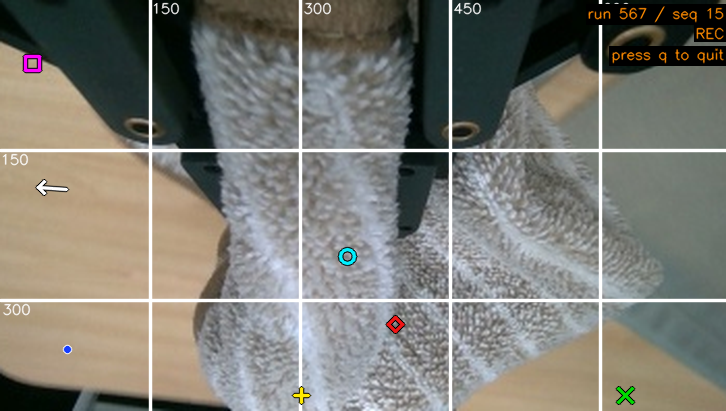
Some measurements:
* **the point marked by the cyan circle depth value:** 3.2 inches
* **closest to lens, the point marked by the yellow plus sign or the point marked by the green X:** The point marked by the yellow plus sign
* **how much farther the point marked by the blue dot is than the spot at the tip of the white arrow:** 4.4 inches
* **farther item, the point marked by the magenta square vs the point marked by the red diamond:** The point marked by the magenta square
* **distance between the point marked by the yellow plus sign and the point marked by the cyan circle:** 1.7 inches
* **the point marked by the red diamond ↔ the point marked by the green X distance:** 12.1 inches
